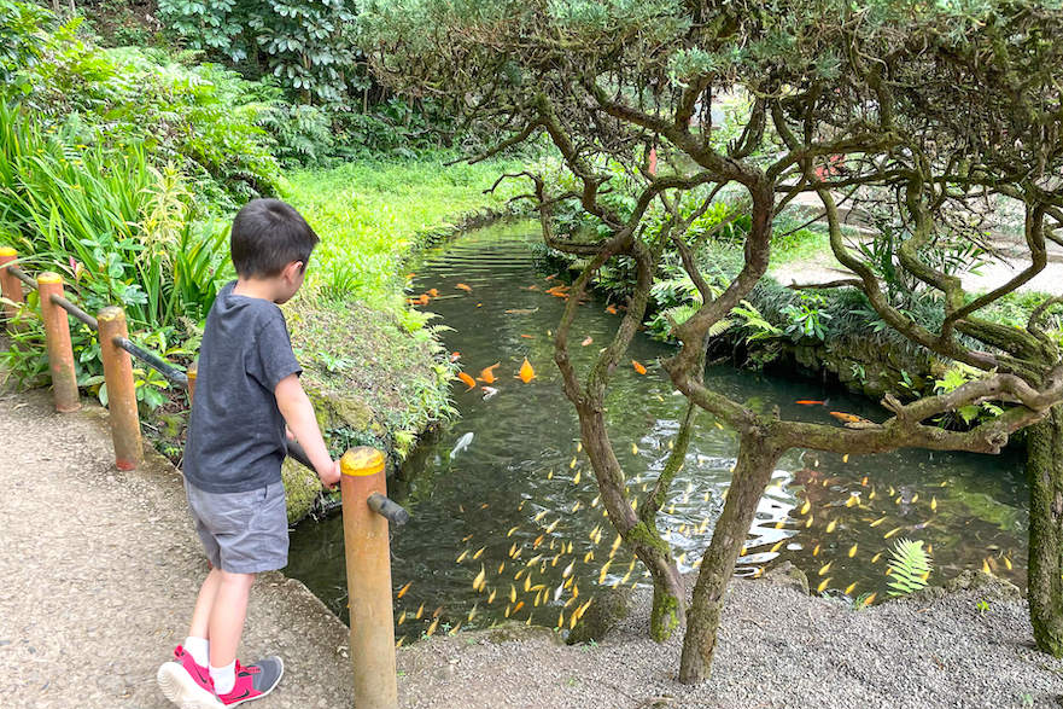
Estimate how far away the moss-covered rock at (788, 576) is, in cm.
391.4
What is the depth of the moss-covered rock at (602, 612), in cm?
357.8
